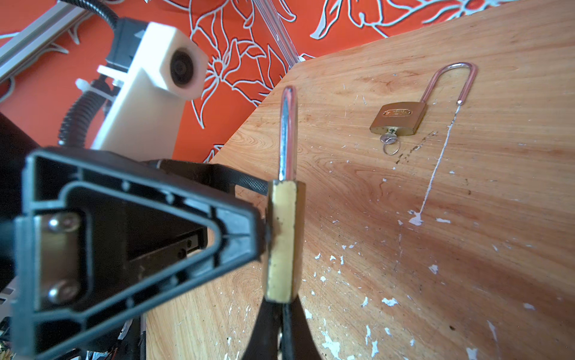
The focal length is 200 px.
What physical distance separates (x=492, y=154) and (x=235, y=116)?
643 millimetres

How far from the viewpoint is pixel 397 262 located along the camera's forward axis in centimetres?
18.6

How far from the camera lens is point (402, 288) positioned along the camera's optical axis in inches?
6.81

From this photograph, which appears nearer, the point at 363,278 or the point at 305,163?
the point at 363,278

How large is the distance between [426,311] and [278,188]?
170 mm

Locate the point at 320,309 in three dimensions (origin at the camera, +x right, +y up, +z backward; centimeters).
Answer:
(4.0, -12.5, -19.9)

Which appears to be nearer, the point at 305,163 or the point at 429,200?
the point at 429,200

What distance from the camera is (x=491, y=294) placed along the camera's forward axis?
14.3cm

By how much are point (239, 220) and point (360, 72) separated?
461 mm

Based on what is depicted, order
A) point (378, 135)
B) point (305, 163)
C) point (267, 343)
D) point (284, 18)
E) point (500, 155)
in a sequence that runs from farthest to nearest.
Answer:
point (284, 18) → point (305, 163) → point (378, 135) → point (500, 155) → point (267, 343)

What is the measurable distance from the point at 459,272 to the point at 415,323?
0.167ft

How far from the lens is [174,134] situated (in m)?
0.14

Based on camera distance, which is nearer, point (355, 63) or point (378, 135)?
point (378, 135)

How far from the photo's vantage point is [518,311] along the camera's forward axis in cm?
13.2

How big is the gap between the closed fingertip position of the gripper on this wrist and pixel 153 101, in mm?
119

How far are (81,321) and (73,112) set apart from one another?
3.38 inches

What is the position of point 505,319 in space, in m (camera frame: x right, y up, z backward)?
(0.148, -0.090, -0.133)

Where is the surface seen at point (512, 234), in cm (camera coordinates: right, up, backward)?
(17.7, -4.3, -15.4)

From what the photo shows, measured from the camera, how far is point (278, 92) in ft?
2.13

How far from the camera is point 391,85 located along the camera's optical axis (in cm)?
34.4

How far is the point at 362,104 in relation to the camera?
358 mm

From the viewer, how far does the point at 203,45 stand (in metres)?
0.60

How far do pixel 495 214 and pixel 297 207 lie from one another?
0.648 ft

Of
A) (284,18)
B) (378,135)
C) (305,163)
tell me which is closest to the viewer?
(378,135)

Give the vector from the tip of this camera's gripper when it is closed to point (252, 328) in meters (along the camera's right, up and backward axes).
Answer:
(-0.031, -0.114, -0.134)

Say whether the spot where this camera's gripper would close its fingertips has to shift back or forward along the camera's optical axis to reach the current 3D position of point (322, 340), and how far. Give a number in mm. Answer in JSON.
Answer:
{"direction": "forward", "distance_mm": 89}

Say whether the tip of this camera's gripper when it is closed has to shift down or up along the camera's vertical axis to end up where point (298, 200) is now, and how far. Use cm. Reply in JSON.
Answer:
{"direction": "up", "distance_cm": 4.1}
